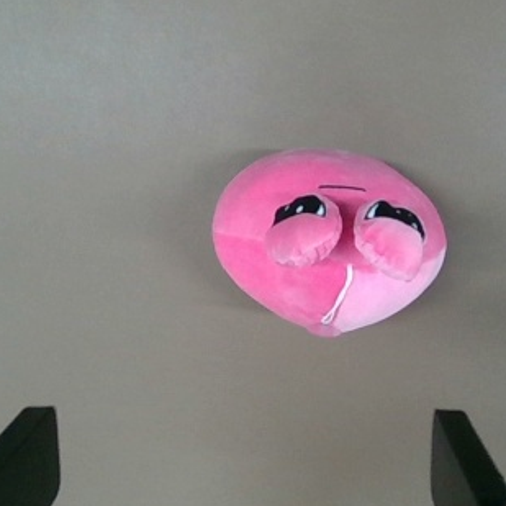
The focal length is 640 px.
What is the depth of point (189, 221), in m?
0.610
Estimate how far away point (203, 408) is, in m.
0.632
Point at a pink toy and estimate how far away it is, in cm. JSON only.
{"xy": [329, 236], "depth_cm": 41.0}
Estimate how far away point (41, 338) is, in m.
0.630
